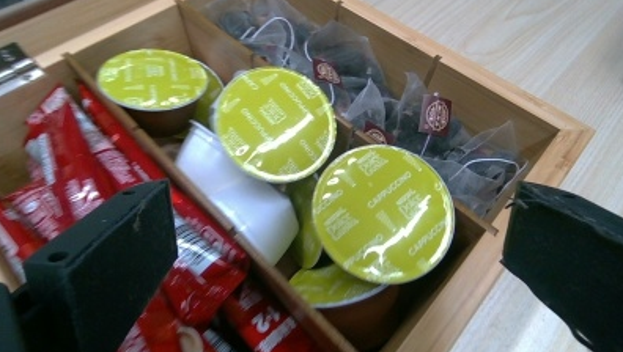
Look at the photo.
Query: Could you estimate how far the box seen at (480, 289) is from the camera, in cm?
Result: 11.8
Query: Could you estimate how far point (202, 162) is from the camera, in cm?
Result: 17.2
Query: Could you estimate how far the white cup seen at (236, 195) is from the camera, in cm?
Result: 15.9
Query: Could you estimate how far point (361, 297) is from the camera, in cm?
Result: 12.9
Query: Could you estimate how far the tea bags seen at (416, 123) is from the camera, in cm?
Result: 18.7
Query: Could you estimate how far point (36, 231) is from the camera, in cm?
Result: 13.0
